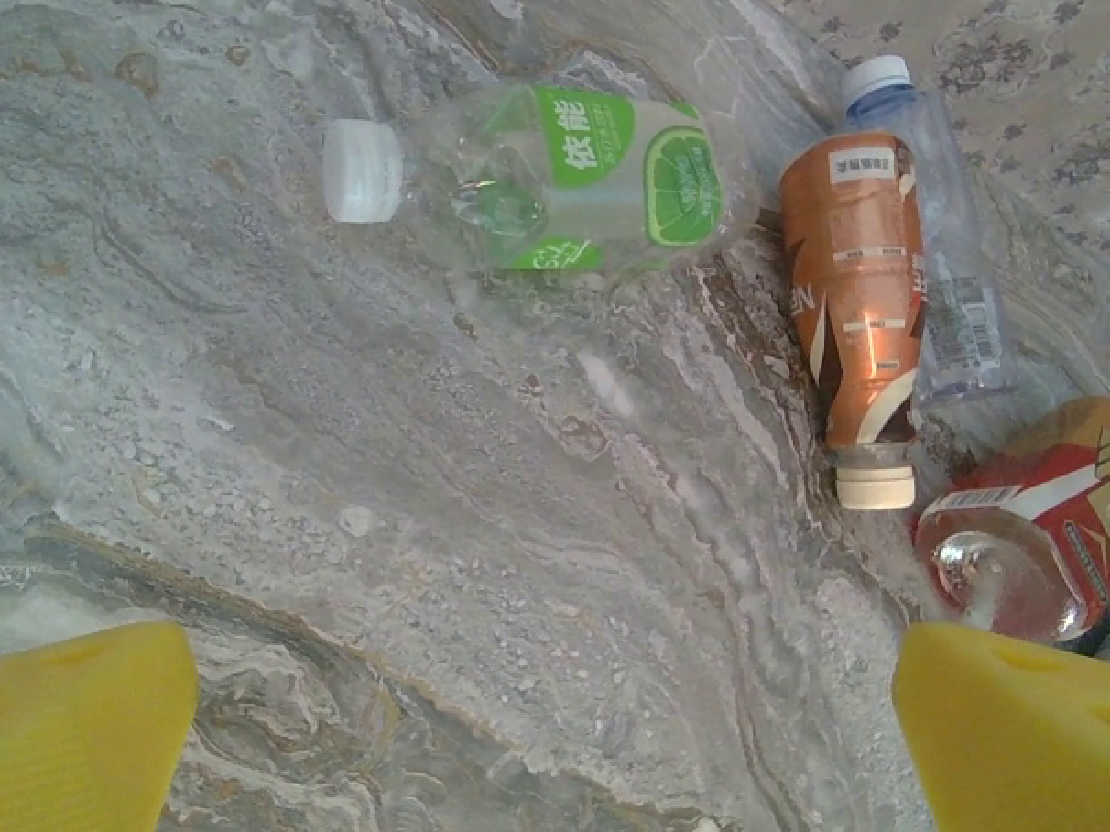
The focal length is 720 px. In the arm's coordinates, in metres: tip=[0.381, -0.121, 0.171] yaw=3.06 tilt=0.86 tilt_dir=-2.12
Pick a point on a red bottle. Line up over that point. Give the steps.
Red bottle: at (1039, 523)
Where the gripper would land: (315, 637)
Gap right in the image ≈ 0.280 m
Gap up in the image ≈ 0.044 m
Image right, in the arm's axes = (cos(yaw), sin(yaw)) = (cos(3.06), sin(3.06)) = (-0.997, 0.082)
Image up, in the arm's axes = (-sin(yaw), cos(yaw)) = (-0.082, -0.997)
Move = gap right × image right + gap up × image up = 0.280 × (-0.997, 0.082) + 0.044 × (-0.082, -0.997) = (-0.283, -0.021) m
Goal = tip + move = (0.381, -0.121) + (-0.283, -0.021) = (0.098, -0.142) m
Length of the move = √((-0.283)² + (-0.021)²) = 0.284 m
Lined up before moving (within 0.02 m)? 0.284 ≥ 0.02, so no
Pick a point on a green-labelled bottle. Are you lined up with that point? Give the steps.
Green-labelled bottle: at (570, 186)
Where the gripper would land: (315, 637)
Gap right in the image ≈ 0.059 m
Gap up in the image ≈ 0.143 m
Image right, in the arm's axes = (cos(yaw), sin(yaw)) = (cos(3.06), sin(3.06)) = (-0.997, 0.082)
Image up, in the arm's axes = (-sin(yaw), cos(yaw)) = (-0.082, -0.997)
Move = gap right × image right + gap up × image up = 0.059 × (-0.997, 0.082) + 0.143 × (-0.082, -0.997) = (-0.071, -0.138) m
Goal = tip + move = (0.381, -0.121) + (-0.071, -0.138) = (0.310, -0.259) m
Length of the move = √((-0.071)² + (-0.138)²) = 0.155 m
Lined up (within 0.02 m)? 0.155 ≥ 0.02, so no
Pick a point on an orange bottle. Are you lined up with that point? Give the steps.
Orange bottle: at (854, 303)
Where the gripper would land: (315, 637)
Gap right in the image ≈ 0.204 m
Gap up in the image ≈ 0.135 m
Image right, in the arm's axes = (cos(yaw), sin(yaw)) = (cos(3.06), sin(3.06)) = (-0.997, 0.082)
Image up, in the arm's axes = (-sin(yaw), cos(yaw)) = (-0.082, -0.997)
Move = gap right × image right + gap up × image up = 0.204 × (-0.997, 0.082) + 0.135 × (-0.082, -0.997) = (-0.214, -0.118) m
Goal = tip + move = (0.381, -0.121) + (-0.214, -0.118) = (0.167, -0.239) m
Length of the move = √((-0.214)² + (-0.118)²) = 0.244 m
Lined up (within 0.02 m)? 0.244 ≥ 0.02, so no
